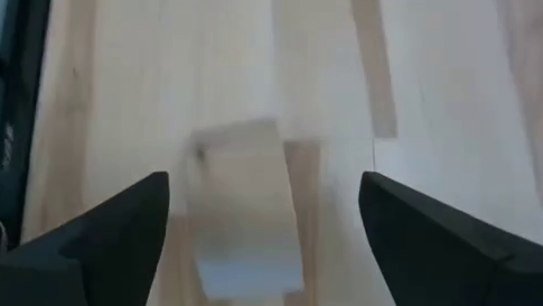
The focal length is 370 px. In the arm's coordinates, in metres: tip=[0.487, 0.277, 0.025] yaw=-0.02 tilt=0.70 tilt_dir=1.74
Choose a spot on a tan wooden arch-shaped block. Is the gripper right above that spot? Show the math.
Tan wooden arch-shaped block: pixel (245, 207)
Going straight down, the gripper lands at: (267, 189)
Offset right in the picture ≈ -0.005 m
Offset up in the picture ≈ -0.006 m
Picture right, in the arm's axes = (cos(yaw), sin(yaw)) = (cos(-0.02), sin(-0.02)) = (1.000, -0.020)
Picture up, in the arm's axes = (-sin(yaw), cos(yaw)) = (0.020, 1.000)
Move = offset right · picture right + offset up · picture up = -0.005 · (1.000, -0.020) + (-0.006) · (0.020, 1.000) = (-0.005, -0.006) m
Goal = tip + move = (0.487, 0.277) + (-0.005, -0.006) = (0.482, 0.271) m
Distance to move = √((-0.005)² + (-0.006)²) = 0.008 m
Lined up (within 0.02 m)? 0.008 < 0.02, so yes
